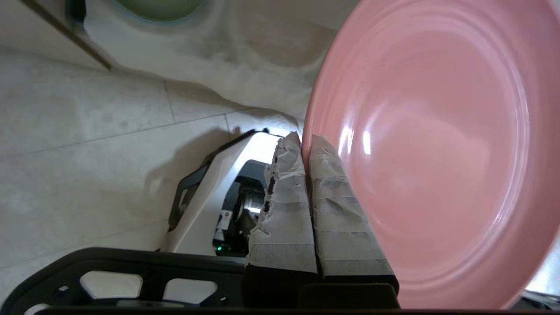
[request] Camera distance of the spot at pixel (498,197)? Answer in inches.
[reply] 7.5 inches
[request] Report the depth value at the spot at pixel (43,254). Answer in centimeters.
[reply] 94.3 centimeters
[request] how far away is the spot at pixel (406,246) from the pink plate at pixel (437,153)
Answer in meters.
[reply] 0.060 meters
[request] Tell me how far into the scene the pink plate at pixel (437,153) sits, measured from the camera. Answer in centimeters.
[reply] 17.4 centimeters
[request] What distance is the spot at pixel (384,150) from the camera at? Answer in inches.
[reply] 6.5 inches
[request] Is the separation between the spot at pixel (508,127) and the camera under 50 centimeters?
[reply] Yep
